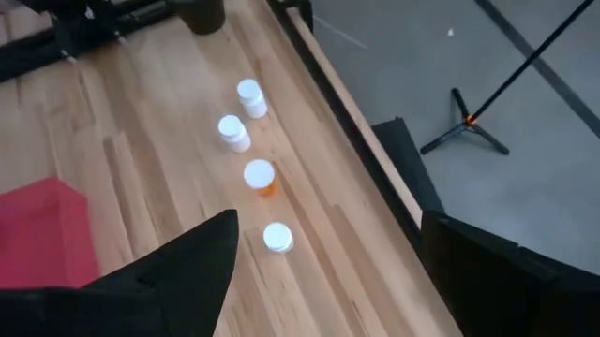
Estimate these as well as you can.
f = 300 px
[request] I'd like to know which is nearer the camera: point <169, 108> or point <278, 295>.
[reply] Point <278, 295> is the nearer one.
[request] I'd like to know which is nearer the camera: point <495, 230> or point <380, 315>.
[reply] Point <380, 315> is the nearer one.
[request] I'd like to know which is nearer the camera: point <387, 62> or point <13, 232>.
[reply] Point <13, 232> is the nearer one.
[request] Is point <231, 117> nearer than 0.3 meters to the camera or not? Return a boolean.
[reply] false
